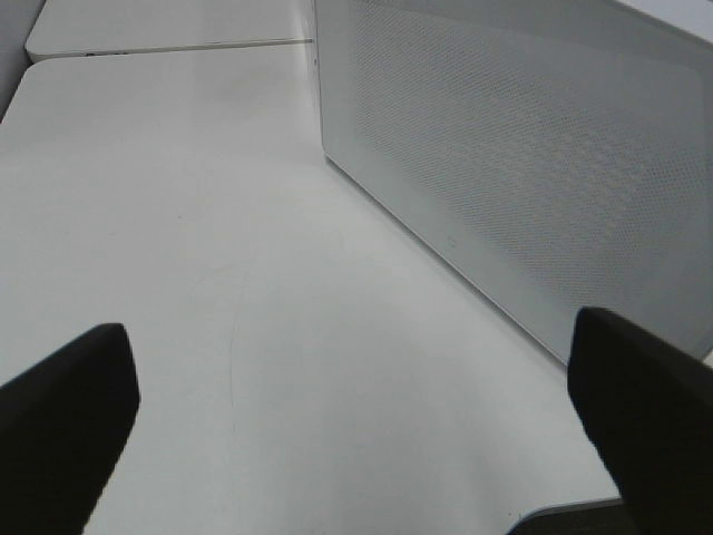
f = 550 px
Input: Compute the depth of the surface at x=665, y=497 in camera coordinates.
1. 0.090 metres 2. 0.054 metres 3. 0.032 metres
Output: 1. 0.090 metres
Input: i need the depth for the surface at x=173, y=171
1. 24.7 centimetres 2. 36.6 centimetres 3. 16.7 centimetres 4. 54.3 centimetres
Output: 4. 54.3 centimetres
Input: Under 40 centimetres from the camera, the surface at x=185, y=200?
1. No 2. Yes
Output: 1. No
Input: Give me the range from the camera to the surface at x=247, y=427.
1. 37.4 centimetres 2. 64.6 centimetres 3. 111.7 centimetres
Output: 1. 37.4 centimetres
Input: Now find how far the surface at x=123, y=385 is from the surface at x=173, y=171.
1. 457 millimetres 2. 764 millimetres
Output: 1. 457 millimetres
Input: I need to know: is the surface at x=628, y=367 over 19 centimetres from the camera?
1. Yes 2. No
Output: 2. No
